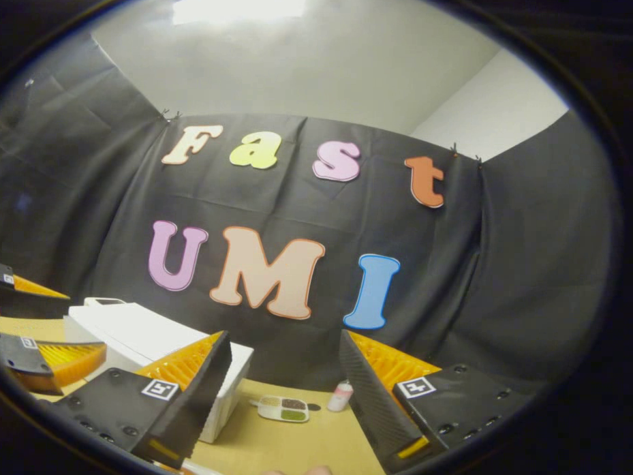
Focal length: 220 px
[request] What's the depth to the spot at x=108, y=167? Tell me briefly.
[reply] The spot at x=108, y=167 lies at roughly 61.9 cm from the camera.
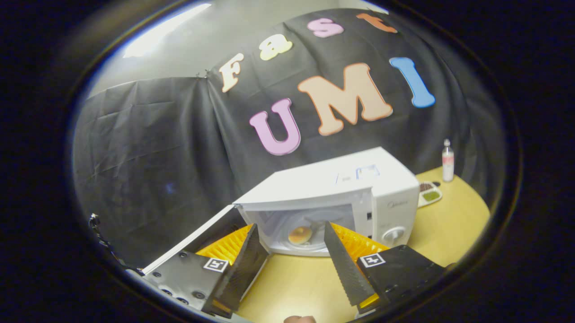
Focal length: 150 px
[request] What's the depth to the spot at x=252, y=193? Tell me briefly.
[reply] The spot at x=252, y=193 lies at roughly 40.6 cm from the camera.
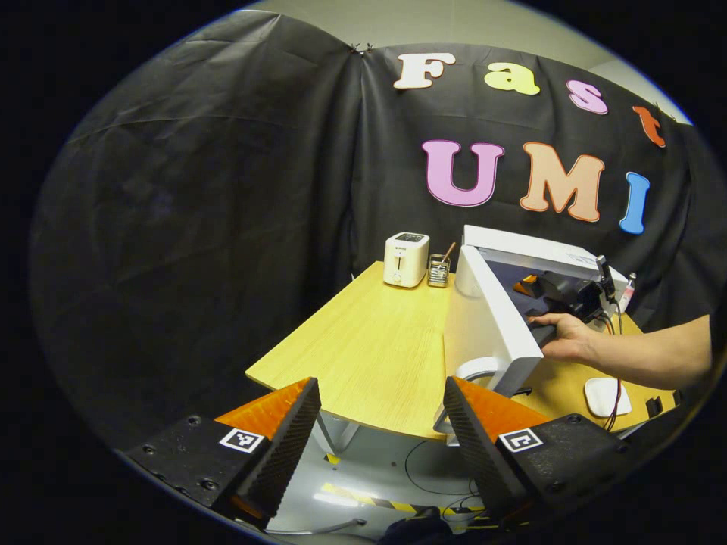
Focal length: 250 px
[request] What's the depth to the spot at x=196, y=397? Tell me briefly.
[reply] The spot at x=196, y=397 lies at roughly 44.1 cm from the camera.
